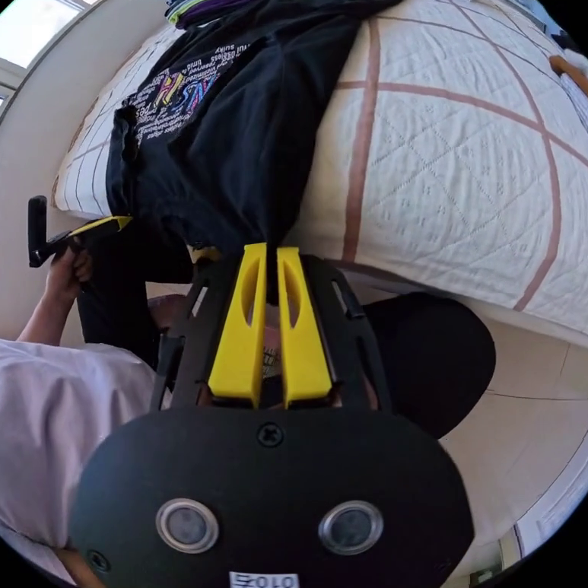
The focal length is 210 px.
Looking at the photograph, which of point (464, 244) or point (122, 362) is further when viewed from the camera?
point (122, 362)

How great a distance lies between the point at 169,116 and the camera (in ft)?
0.631

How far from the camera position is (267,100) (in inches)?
4.56

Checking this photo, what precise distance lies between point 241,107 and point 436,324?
0.832ft

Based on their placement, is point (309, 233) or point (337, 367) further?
point (309, 233)

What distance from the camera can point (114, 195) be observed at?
24.6 centimetres

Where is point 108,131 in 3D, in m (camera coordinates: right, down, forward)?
(-0.414, -0.359, 0.269)

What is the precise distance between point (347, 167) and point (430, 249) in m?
0.089

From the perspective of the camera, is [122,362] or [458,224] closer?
[458,224]

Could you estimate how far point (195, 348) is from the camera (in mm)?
69

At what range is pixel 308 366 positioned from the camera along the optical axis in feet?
0.226

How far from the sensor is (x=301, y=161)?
0.465ft

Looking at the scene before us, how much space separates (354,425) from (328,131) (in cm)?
18.4

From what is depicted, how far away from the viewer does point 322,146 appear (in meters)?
0.141

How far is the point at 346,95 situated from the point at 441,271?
167 mm

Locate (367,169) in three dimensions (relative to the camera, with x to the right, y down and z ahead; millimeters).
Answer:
(55, -89, 134)

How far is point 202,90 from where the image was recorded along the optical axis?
0.172m

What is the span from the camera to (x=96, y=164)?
27.2 centimetres

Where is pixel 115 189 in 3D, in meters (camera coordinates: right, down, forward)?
(-0.288, -0.166, 0.240)

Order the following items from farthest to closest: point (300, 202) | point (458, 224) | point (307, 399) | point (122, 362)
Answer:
point (122, 362), point (300, 202), point (458, 224), point (307, 399)

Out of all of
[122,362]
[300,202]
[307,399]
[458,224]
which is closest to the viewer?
[307,399]

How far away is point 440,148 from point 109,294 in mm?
540

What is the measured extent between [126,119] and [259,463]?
465mm
